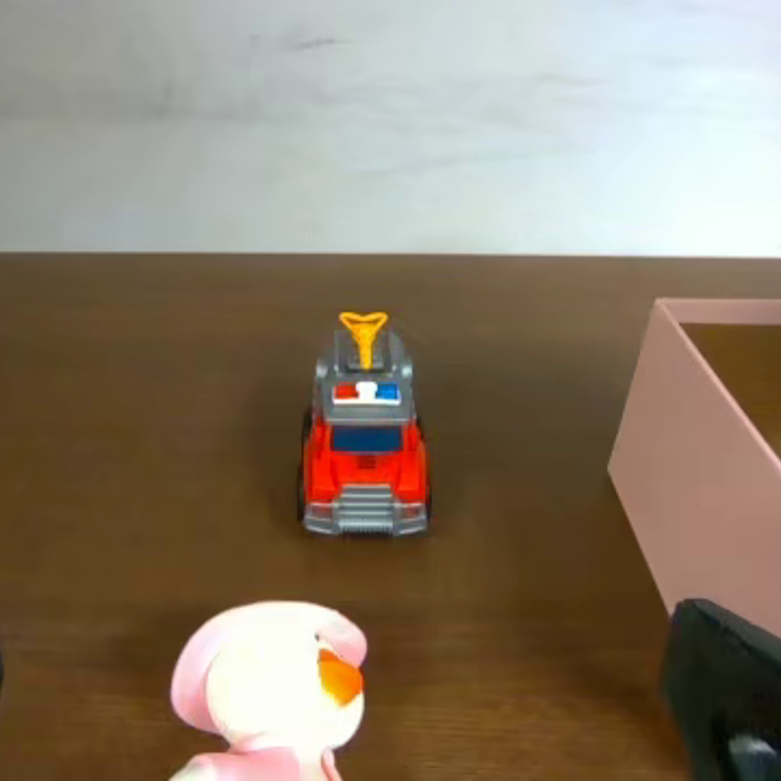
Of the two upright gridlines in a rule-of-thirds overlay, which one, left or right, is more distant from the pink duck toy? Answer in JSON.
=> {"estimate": "right"}
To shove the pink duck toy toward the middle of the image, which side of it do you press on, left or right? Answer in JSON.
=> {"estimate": "left"}
